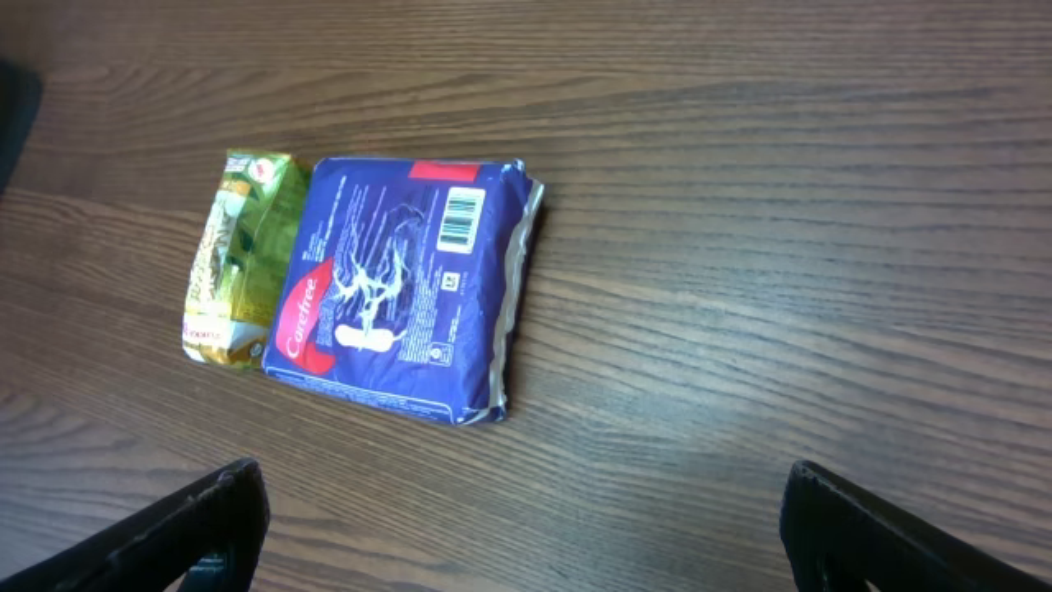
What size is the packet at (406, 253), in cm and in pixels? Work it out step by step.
Actual span ≈ 12.5 cm
Endpoints: (380, 407), (422, 161)
Apparent span = sqrt((422 - 380)^2 + (407 - 161)^2) = 250 px
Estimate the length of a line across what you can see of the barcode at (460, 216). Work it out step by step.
Actual span ≈ 3.3 cm
Endpoints: (453, 252), (467, 187)
Apparent span = sqrt((467 - 453)^2 + (252 - 187)^2) = 66 px
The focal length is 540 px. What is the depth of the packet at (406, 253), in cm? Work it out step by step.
Depth = focal length * actual span / apparent span = 540 * 12.5 / 250 = 27.0 cm
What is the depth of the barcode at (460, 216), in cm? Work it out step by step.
Depth = focal length * actual span / apparent span = 540 * 3.3 / 66 = 27.0 cm
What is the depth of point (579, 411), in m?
0.276
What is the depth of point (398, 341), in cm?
25.3
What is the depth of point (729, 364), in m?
0.258
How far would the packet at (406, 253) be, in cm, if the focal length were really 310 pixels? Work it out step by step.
Depth = focal length * actual span / apparent span = 310 * 12.5 / 250 = 15.5 cm
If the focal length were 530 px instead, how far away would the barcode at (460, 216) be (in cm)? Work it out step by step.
Depth = focal length * actual span / apparent span = 530 * 3.3 / 66 = 26.5 cm
